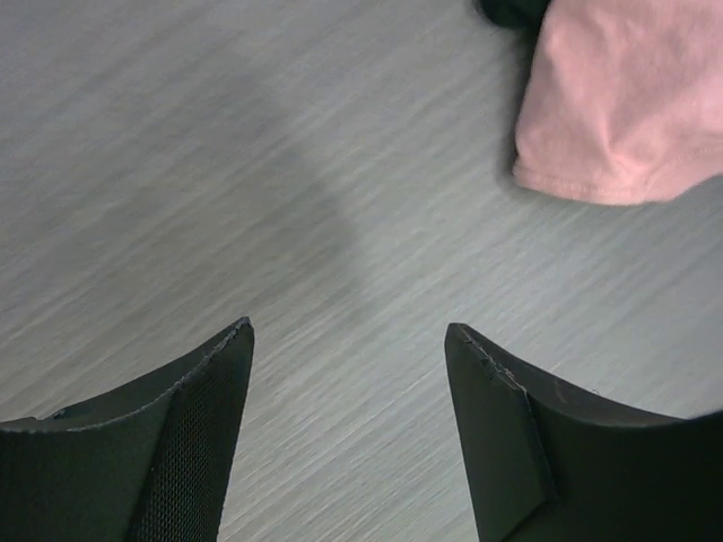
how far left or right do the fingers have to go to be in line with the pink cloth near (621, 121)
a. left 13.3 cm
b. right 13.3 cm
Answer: b.
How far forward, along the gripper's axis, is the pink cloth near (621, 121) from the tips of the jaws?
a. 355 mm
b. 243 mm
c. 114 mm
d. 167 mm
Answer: c.
